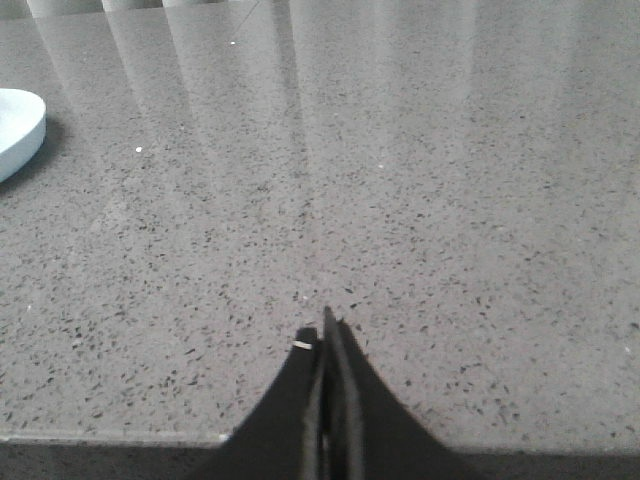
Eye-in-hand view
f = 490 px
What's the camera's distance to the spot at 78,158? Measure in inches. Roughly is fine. The depth is 12 inches.
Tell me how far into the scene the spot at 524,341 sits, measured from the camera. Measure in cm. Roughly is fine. Close to 17 centimeters.
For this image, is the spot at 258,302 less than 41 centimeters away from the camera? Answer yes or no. yes
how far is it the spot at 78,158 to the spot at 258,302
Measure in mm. Looks like 193 millimeters.
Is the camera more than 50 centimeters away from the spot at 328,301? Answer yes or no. no
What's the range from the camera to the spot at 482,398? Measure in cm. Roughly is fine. Its depth is about 15 centimeters.
